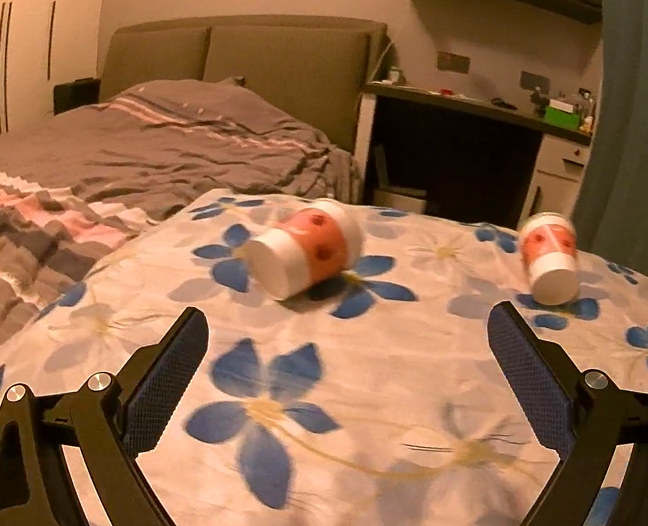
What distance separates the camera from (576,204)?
41.50 inches

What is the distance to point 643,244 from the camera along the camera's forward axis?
2.100ft

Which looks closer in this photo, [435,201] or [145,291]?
[145,291]

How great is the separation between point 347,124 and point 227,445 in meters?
1.46

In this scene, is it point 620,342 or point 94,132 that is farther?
point 94,132

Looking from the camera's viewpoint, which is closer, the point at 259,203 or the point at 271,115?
the point at 259,203

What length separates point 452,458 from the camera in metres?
0.16

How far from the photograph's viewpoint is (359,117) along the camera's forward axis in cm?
119.6

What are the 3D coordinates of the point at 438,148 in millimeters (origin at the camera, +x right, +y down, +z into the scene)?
(508, -501, 1423)

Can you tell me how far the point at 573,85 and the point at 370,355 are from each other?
190.2cm

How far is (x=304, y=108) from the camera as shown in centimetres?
145.7

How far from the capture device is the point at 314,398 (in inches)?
7.74

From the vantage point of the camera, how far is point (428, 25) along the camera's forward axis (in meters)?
1.37

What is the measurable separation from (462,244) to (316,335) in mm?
222

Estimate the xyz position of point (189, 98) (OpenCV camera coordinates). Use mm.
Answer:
(-624, -719, 1353)

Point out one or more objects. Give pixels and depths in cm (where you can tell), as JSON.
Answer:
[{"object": "grey striped duvet", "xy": [96, 170], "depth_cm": 83.3}, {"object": "floral blue-and-white cloth", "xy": [352, 398], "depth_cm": 19.8}, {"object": "desk", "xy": [477, 124]}]

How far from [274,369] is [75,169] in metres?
0.99

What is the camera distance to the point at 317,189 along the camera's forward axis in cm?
108.9
